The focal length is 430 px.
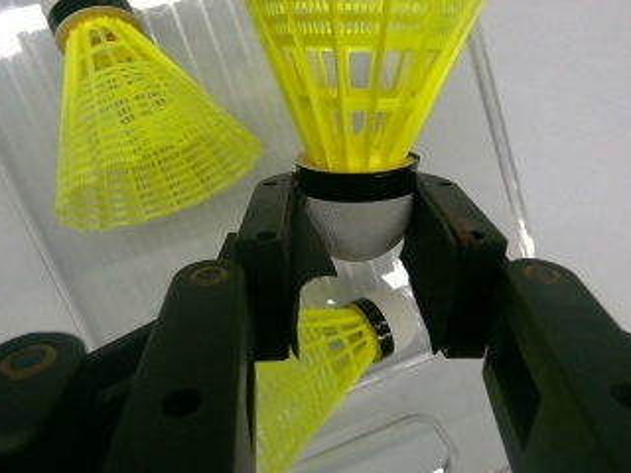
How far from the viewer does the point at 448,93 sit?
18.1 centimetres

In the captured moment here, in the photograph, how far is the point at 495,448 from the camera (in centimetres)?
21.7

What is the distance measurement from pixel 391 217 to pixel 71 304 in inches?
5.71

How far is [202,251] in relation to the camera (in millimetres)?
178

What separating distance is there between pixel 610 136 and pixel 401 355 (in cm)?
14.3

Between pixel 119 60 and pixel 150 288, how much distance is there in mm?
90

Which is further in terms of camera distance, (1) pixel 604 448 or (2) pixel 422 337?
(2) pixel 422 337

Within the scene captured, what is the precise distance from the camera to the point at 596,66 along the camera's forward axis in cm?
18.9

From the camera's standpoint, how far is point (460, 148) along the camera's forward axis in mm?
186

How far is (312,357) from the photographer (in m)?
0.149

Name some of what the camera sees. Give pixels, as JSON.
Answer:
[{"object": "yellow shuttlecock", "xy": [361, 89]}]

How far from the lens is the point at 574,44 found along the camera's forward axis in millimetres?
186

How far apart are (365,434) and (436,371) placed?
0.045 metres

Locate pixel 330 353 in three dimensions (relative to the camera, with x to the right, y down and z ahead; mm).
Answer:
(5, 42, 153)

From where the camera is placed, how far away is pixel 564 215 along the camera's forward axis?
0.200m

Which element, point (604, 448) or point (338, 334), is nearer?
point (604, 448)

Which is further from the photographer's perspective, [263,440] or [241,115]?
[241,115]

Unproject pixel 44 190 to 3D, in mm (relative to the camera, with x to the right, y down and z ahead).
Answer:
(-103, -18, 166)
